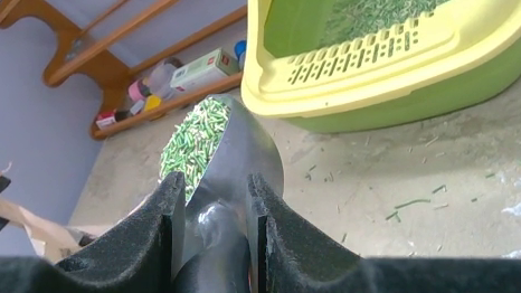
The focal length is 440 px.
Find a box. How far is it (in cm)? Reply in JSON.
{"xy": [216, 65], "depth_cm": 62.4}
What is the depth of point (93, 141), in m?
0.942
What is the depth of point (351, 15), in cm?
54.6
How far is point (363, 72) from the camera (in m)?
0.347
